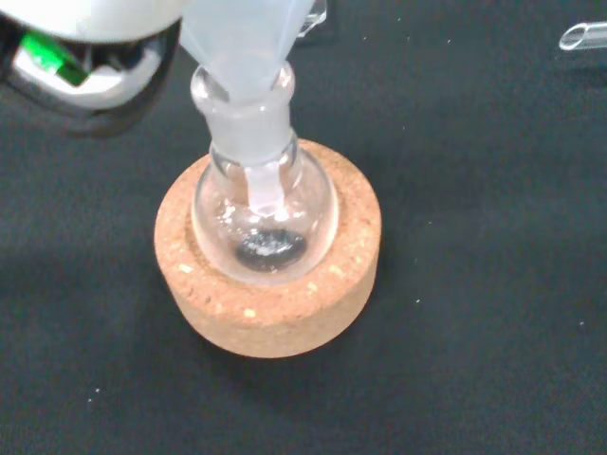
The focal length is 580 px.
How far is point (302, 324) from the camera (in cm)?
18.9
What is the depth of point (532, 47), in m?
0.295
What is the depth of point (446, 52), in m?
0.296
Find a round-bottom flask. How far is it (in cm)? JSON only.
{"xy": [264, 208], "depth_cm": 18.8}
